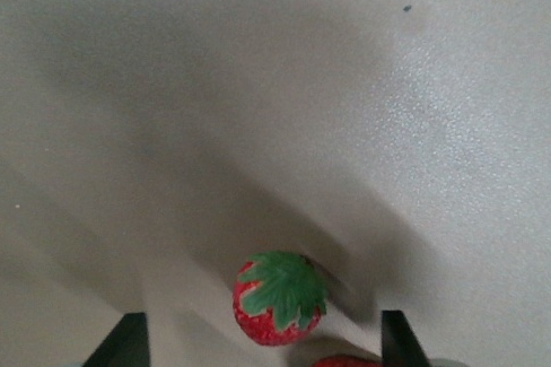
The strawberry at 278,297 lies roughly 0.031 m from the fingertips.
